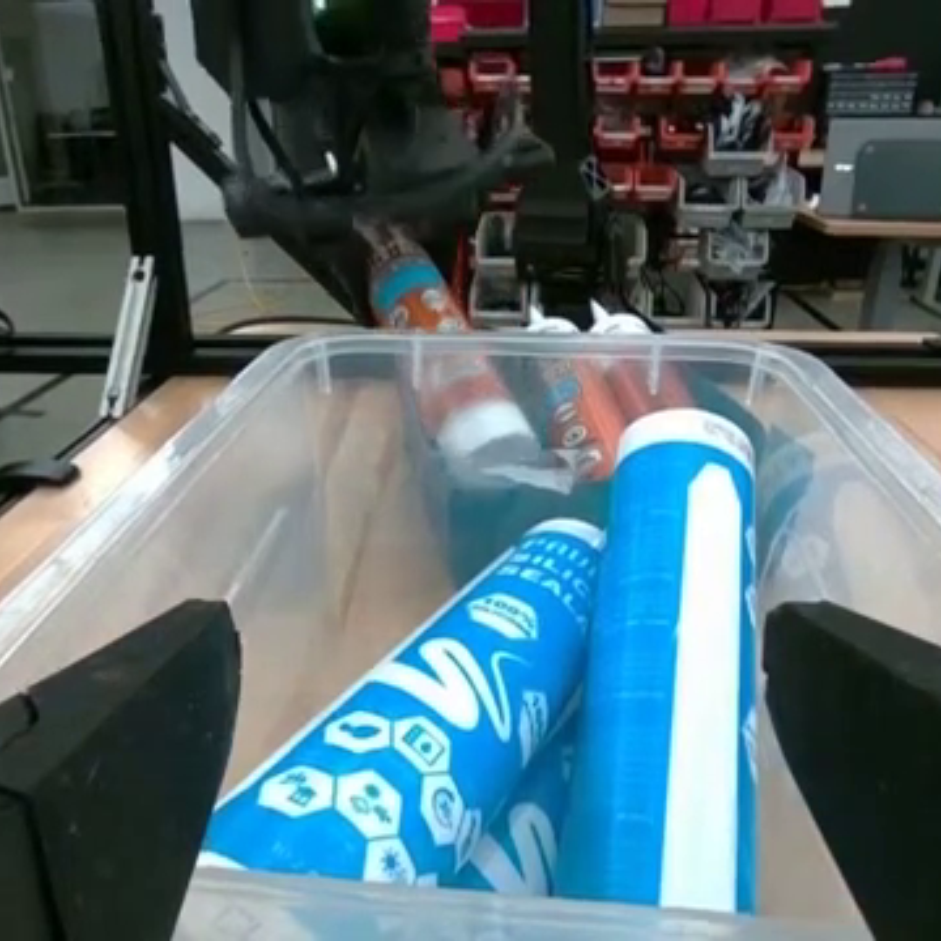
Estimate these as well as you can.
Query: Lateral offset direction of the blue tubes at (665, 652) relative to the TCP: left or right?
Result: Right.
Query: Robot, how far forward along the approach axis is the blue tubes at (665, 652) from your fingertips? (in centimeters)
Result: 8.5 centimeters.
